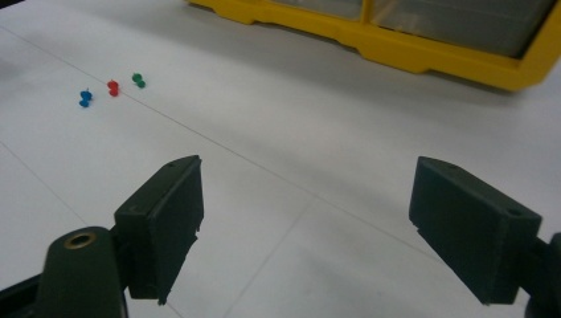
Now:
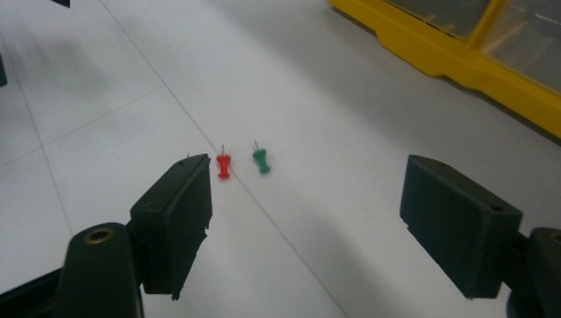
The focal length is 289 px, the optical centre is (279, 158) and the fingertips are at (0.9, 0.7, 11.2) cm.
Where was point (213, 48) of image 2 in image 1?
[102, 38]
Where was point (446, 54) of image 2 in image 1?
[246, 5]
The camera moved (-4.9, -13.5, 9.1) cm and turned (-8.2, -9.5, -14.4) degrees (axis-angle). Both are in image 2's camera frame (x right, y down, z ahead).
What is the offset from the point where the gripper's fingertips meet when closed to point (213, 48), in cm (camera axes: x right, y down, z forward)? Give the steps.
In image 1: (102, 38)
Lens distortion: small
Without the rotation = (102, 38) rotated by (8.2, 9.5, 14.4) degrees = (190, -38)
Disparity in y = -38 − 48 = -86 px
Pixels from centre = -38 − 158 = -196 px
Depth = (focal length × move down − pixels from centre × move ahead) ÷ disparity = (289 × (-13.5) − (-196) × 9.1) ÷ (-86) = (-3901.5 − (-1783.6)) ÷ (-86) = -2117.9 ÷ (-86) = 24.6 cm
Right of the camera = (x − centre x) × depth ÷ focal length = (213 − 279) × 24.6 ÷ 289 = -5.6 cm
Down from the camera = (y − centre y) × depth ÷ focal length = (48 − 158) × 24.6 ÷ 289 = -9.4 cm
Offset = (right, down, depth) − fingertips = (-5.6, -9.4, 24.6) − (0.9, 0.7, 11.2) = (-6.5, -10.1, 13.4) cm
Between the fingers? no
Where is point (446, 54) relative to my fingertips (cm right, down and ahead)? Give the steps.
In image 1: (246, 5)
Lens distortion: small
Without the rotation = (246, 5) rotated by (8.2, 9.5, 14.4) degrees = (341, -51)
Disparity in x = 341 − 446 = -105 px
Pixels from centre = 341 − 279 = 62 px
Depth = (focal length × move right − pixels from centre × move ahead) ÷ disparity = (289 × (-4.9) − 62 × 9.1) ÷ (-105) = (-1416.1 − 564.2) ÷ (-105) = -1980.3 ÷ (-105) = 18.9 cm
Right of the camera = (x − centre x) × depth ÷ focal length = (446 − 279) × 18.9 ÷ 289 = 10.9 cm
Down from the camera = (y − centre y) × depth ÷ focal length = (54 − 158) × 18.9 ÷ 289 = -6.8 cm
Offset = (right, down, depth) − fingertips = (10.9, -6.8, 18.9) − (0.9, 0.7, 11.2) = (10.0, -7.5, 7.7) cm
Between the fingers? no
